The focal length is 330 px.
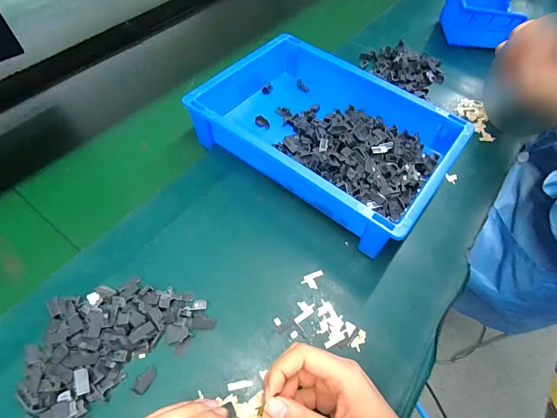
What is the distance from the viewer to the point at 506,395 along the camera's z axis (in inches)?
35.99

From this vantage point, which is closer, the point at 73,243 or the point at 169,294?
the point at 169,294

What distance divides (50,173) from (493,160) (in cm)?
60.3

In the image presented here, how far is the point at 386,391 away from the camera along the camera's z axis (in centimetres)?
30.4

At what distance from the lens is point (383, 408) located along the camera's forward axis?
244 millimetres

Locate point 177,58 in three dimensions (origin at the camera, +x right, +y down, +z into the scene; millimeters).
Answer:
(-197, -295, 666)

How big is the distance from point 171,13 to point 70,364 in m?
0.60

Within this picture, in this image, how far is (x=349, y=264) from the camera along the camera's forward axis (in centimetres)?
37.6

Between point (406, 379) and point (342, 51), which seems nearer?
point (406, 379)

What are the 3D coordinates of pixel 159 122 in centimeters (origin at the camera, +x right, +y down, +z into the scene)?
(-17.0, -12.4, 48.8)

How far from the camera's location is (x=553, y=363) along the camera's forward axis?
0.96m

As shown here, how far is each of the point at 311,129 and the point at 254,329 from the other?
27.2 centimetres

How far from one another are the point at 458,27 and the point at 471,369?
3.058 feet

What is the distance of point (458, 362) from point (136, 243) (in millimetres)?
1028

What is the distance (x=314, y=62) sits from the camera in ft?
1.62

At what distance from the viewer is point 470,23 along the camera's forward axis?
585mm

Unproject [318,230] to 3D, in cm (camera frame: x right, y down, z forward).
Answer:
(4.9, 2.6, 39.3)

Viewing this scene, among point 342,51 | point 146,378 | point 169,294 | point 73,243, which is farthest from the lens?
point 342,51

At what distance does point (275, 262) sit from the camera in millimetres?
365

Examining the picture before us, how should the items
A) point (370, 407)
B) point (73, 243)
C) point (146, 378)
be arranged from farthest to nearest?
point (73, 243)
point (146, 378)
point (370, 407)

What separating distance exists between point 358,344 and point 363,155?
21.8 centimetres

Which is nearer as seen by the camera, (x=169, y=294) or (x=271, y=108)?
(x=169, y=294)

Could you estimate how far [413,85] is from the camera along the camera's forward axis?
532mm
